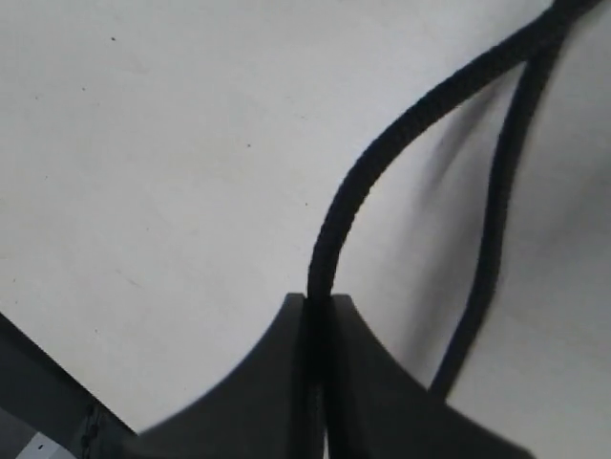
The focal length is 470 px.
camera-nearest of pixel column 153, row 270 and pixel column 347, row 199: pixel column 347, row 199
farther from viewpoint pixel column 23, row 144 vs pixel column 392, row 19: pixel column 23, row 144
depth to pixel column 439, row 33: 0.136 m
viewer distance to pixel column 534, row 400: 0.156 m
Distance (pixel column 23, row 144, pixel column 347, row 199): 0.213 m
